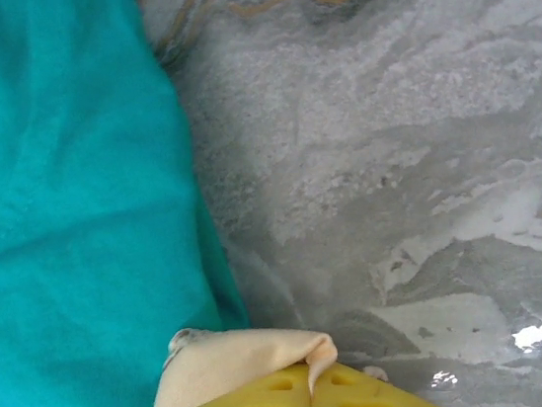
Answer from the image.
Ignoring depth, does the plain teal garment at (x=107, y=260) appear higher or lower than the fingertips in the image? higher
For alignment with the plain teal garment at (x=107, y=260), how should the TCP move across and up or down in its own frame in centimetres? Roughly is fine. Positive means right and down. -5, -3
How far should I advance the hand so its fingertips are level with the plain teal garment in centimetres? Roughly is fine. 1
